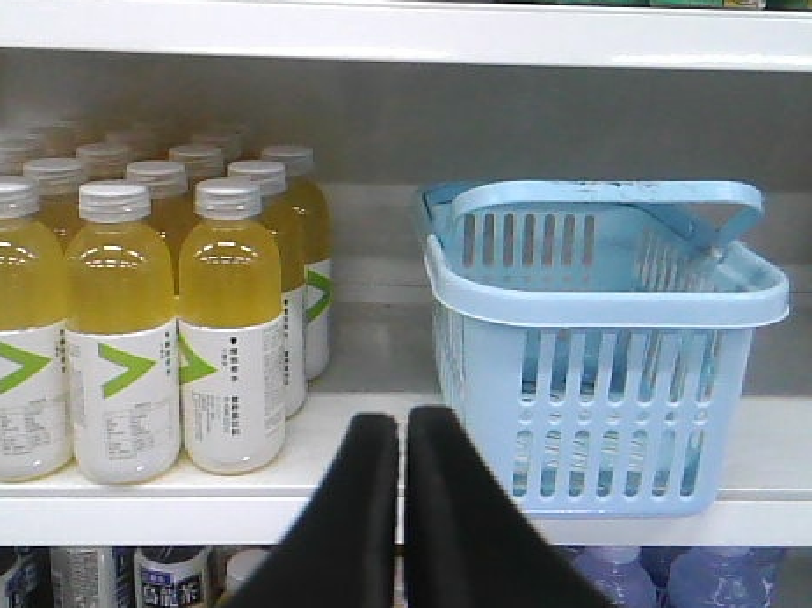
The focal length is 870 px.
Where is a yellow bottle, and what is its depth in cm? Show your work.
Position in the image: (9, 280)
Edge pixels: (6, 177), (17, 479)
Size in the image = √((17 - 6)² + (479 - 177)²) = 302 px
Actual size ≈ 18.5 cm
Distance from the camera = focal length · actual size / size in the image = 870 · 18.5 / 302 = 53.3 cm
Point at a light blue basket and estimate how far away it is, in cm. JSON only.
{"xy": [600, 310], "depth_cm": 45.2}
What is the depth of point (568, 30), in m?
0.462
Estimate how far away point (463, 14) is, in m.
0.460
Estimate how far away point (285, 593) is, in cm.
7.3
